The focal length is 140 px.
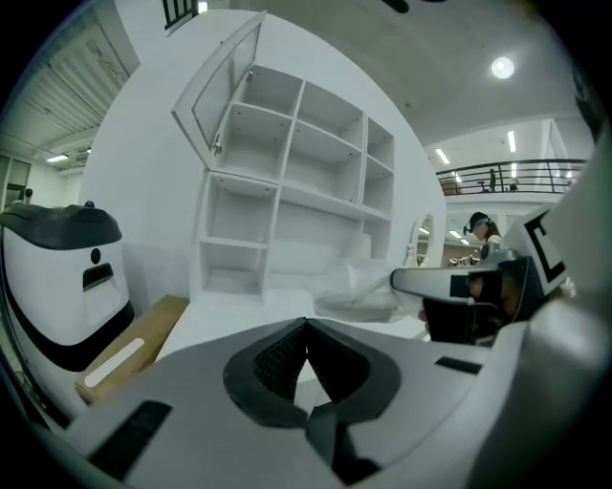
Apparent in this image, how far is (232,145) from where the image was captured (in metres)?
0.661

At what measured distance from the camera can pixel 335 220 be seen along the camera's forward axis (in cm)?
97.0

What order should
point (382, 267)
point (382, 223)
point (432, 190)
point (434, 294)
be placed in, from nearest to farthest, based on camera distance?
point (434, 294)
point (382, 267)
point (382, 223)
point (432, 190)

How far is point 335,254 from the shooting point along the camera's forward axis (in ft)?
3.288

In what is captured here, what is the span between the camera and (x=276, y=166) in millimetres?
672

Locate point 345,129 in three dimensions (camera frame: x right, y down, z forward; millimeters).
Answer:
(290, -815, 836)

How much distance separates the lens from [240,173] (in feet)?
1.604

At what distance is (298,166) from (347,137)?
40.6 centimetres

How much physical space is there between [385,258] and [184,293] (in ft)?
3.930

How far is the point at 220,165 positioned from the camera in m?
0.595

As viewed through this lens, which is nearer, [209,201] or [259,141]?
[209,201]

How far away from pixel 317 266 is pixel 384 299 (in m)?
0.825

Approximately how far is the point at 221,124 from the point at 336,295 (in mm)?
671

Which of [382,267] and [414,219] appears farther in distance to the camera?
[414,219]

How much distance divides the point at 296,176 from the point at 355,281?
81.6 centimetres

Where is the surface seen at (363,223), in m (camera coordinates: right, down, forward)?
(0.450, -0.167, 1.041)

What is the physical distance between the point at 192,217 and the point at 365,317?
2.791ft

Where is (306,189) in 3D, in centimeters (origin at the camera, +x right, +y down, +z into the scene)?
(0.9, -23.9, 59.8)

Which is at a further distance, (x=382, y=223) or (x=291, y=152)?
(x=382, y=223)

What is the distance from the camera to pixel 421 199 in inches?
54.11

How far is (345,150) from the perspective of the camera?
700 millimetres

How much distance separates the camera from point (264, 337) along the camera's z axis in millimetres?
79

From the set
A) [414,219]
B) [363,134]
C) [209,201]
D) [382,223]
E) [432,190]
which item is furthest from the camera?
[432,190]
